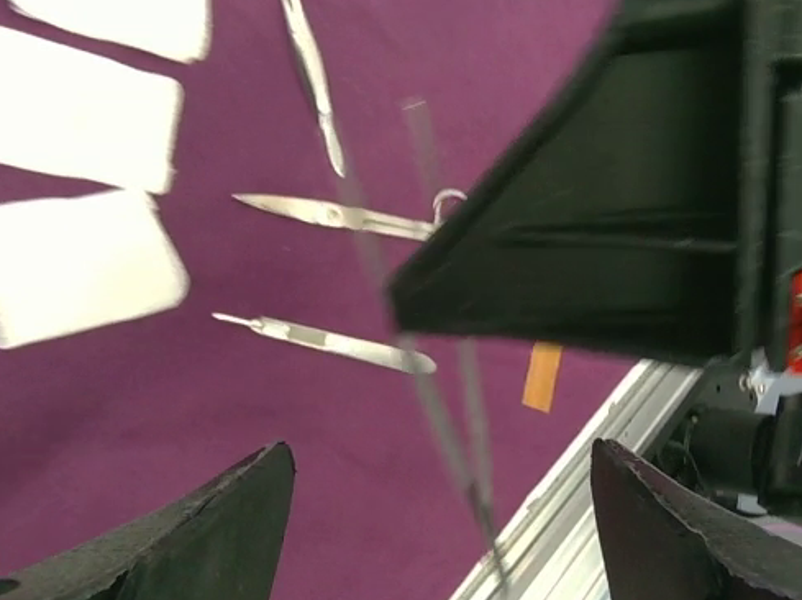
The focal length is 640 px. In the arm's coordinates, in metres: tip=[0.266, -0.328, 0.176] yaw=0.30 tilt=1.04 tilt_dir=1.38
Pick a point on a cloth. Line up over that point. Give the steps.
Cloth: at (76, 433)
Going straight down, the gripper lands at: (217, 409)
Offset right in the image ≈ -0.052 m
Offset up in the image ≈ -0.007 m
Image right, in the arm's axes = (cos(yaw), sin(yaw)) = (cos(0.30), sin(0.30)) = (0.955, 0.296)
Image up, in the arm's axes = (-sin(yaw), cos(yaw)) = (-0.296, 0.955)
Move = offset right * image right + offset up * image up = -0.052 * (0.955, 0.296) + (-0.007) * (-0.296, 0.955) = (-0.048, -0.022) m
New position = tip + move = (0.266, -0.328) + (-0.048, -0.022) = (0.218, -0.350) m
Length of the move = sqrt((-0.048)^2 + (-0.022)^2) = 0.053 m
Lined up already (within 0.02 m)? 0.053 >= 0.02, so no
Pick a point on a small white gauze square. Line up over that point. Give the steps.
Small white gauze square: at (61, 266)
Going straight down, the gripper lands at: (217, 409)
Offset right in the image ≈ -0.058 m
Offset up in the image ≈ 0.056 m
Image right, in the arm's axes = (cos(yaw), sin(yaw)) = (cos(0.30), sin(0.30)) = (0.955, 0.296)
Image up, in the arm's axes = (-sin(yaw), cos(yaw)) = (-0.296, 0.955)
Move = offset right * image right + offset up * image up = -0.058 * (0.955, 0.296) + 0.056 * (-0.296, 0.955) = (-0.072, 0.036) m
New position = tip + move = (0.266, -0.328) + (-0.072, 0.036) = (0.194, -0.292) m
Length of the move = sqrt((-0.072)^2 + 0.036^2) = 0.080 m
Lined up already (within 0.02 m)? 0.080 >= 0.02, so no
